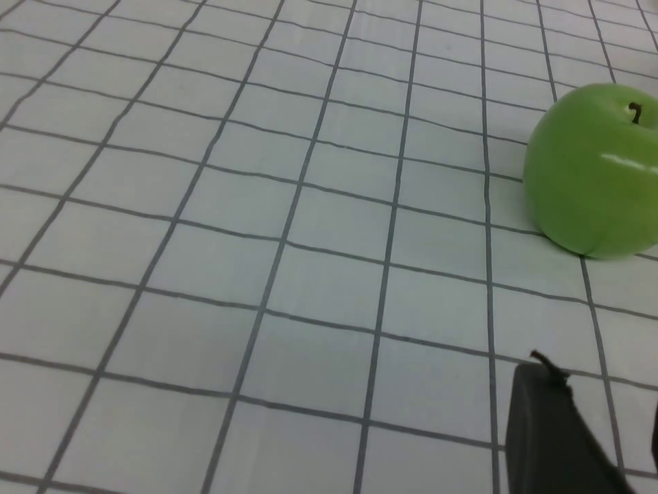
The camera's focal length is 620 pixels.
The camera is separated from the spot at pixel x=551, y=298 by 10.8 inches.
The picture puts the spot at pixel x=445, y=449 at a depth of 8.6 inches.
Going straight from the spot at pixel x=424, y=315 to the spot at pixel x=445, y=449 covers 2.3 inches.
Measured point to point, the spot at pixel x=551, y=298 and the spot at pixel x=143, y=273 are 6.9 inches apart.
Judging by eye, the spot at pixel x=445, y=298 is 10.5 inches from the camera.
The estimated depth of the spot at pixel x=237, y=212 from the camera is 11.2 inches.
